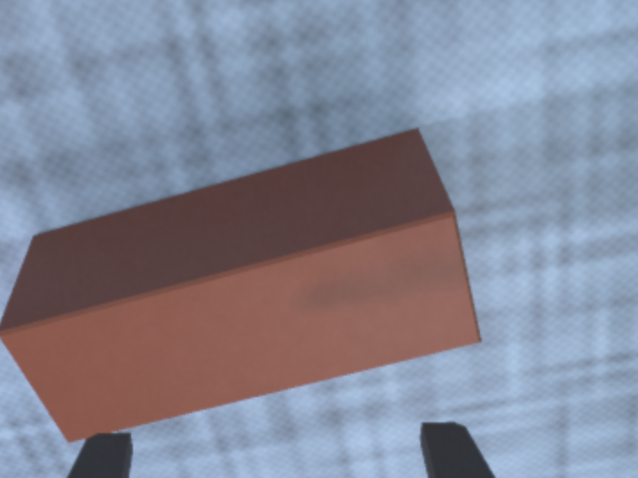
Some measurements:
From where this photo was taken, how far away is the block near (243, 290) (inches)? 4.9
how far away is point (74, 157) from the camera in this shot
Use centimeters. 14.0
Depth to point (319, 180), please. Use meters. 0.137
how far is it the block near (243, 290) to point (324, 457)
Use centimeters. 8.3
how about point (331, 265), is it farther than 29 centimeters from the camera No
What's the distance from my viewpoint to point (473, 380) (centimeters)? 18.2
